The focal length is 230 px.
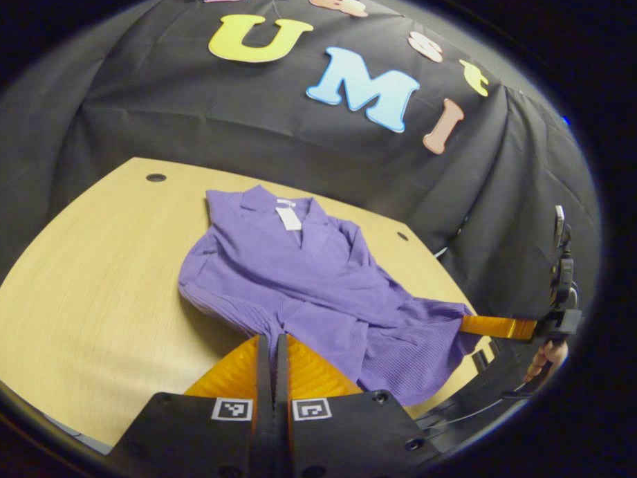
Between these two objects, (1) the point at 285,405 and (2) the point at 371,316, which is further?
(2) the point at 371,316

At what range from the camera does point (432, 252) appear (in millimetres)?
1131

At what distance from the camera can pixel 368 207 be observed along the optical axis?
37.69 inches

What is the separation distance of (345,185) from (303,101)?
405mm

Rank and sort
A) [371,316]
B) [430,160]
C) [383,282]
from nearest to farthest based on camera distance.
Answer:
[371,316] → [383,282] → [430,160]

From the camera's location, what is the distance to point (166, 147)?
0.62 m

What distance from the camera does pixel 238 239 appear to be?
37.7 centimetres

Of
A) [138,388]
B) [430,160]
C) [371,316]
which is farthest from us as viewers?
[430,160]

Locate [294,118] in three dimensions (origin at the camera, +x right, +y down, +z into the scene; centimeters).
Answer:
(-6.1, -48.2, 67.3)

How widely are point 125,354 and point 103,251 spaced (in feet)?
0.70

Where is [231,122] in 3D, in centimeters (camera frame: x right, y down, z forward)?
(-27.9, -47.3, 63.2)

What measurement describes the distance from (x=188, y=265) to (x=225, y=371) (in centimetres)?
27.3

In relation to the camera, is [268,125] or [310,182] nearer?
[268,125]

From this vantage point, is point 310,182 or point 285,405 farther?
point 310,182

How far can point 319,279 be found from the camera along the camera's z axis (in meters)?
0.38

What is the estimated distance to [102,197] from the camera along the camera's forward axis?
1.069 ft

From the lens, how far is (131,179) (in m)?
0.44

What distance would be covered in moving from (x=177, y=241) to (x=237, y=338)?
0.768 ft

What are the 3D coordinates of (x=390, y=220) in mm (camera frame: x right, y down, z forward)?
(339, -99, 996)

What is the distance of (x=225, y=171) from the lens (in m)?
0.74

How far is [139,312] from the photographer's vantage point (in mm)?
203

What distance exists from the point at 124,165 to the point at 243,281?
2.114 feet

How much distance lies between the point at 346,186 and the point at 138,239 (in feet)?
2.49
